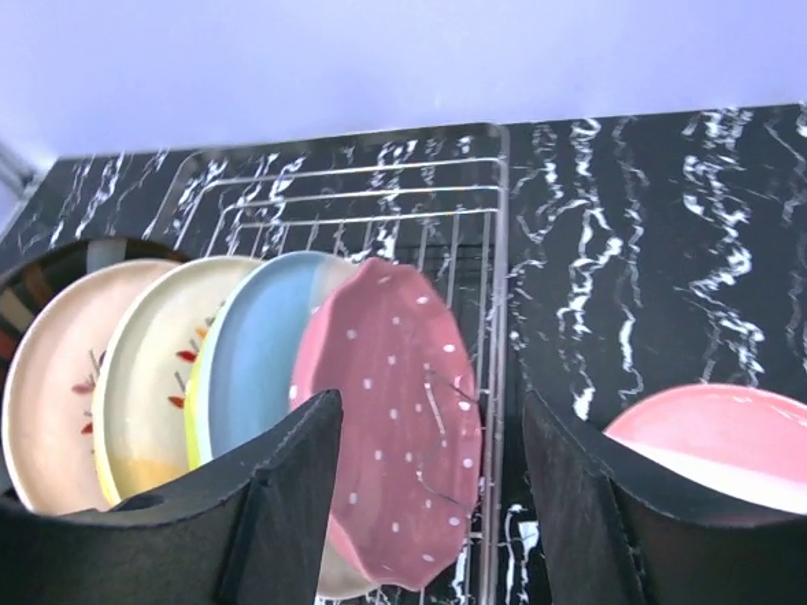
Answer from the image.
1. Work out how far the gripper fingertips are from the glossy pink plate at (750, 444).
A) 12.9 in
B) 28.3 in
A
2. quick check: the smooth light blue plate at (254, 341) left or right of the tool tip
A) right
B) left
B
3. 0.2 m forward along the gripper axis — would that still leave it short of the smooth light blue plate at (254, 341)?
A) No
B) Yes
A
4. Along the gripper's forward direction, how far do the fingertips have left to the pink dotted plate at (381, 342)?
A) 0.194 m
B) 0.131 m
B
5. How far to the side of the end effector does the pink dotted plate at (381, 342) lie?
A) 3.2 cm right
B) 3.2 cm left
B
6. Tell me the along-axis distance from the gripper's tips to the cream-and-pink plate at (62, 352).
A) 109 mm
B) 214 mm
A
